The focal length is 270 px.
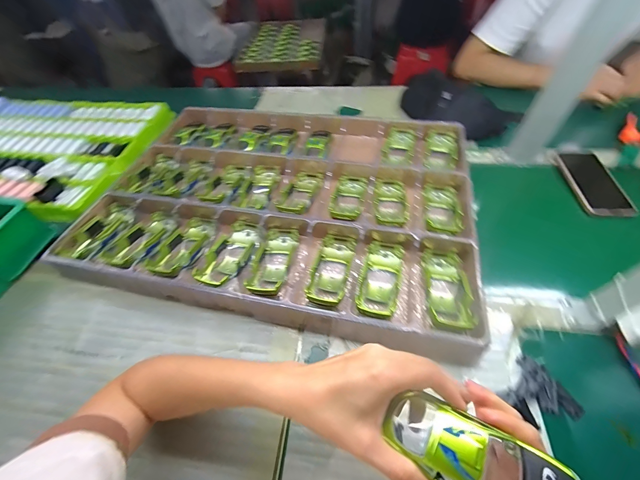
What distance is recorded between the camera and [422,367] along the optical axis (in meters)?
0.201

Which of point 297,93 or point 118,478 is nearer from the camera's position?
point 118,478

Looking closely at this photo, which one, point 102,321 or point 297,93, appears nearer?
point 102,321

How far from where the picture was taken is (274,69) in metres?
1.512

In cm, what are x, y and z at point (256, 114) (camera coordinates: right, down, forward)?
(-14.7, -29.0, 63.6)

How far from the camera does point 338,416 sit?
190 millimetres

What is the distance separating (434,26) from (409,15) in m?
0.163

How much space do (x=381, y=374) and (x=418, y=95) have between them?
653 mm

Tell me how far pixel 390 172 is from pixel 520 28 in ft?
1.844

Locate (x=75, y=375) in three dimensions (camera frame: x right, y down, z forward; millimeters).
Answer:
(-326, 180, 365)

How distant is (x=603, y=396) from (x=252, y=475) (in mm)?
442

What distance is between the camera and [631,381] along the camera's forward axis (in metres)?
0.330

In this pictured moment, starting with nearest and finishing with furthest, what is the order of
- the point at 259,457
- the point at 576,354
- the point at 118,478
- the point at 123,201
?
the point at 118,478 → the point at 259,457 → the point at 576,354 → the point at 123,201

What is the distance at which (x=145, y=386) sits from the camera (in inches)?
10.33

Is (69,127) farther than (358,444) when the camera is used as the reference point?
Yes

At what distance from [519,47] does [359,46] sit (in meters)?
1.574

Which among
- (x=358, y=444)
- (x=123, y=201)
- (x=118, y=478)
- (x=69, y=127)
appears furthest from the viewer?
(x=69, y=127)

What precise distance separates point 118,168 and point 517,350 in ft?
2.606

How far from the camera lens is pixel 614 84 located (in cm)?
63.8

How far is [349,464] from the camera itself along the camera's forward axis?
291 millimetres

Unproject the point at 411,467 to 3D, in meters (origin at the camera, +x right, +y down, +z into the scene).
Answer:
(0.060, 0.150, 0.181)

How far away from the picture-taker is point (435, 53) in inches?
61.52

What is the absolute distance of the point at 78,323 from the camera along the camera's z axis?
0.405 metres
